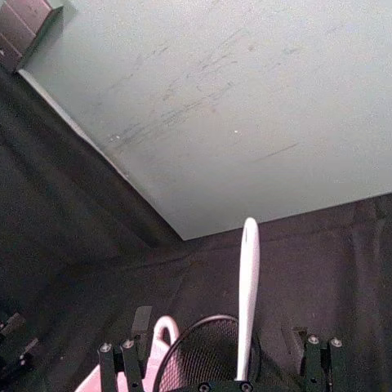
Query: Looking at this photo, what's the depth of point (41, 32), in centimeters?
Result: 73.8cm
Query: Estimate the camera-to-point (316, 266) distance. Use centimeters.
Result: 35.7cm
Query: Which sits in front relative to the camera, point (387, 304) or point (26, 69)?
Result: point (387, 304)
